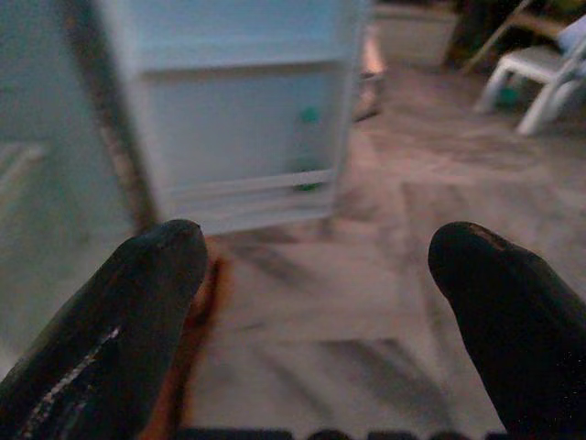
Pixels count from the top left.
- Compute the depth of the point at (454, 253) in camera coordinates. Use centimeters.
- 9.5 centimeters
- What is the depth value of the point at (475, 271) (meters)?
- 0.086 meters
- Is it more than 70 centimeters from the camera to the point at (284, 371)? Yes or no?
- Yes
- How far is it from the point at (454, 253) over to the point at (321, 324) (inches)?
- 35.1 inches
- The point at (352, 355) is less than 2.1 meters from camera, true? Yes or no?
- Yes
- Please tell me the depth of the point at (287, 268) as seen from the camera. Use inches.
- 41.9 inches
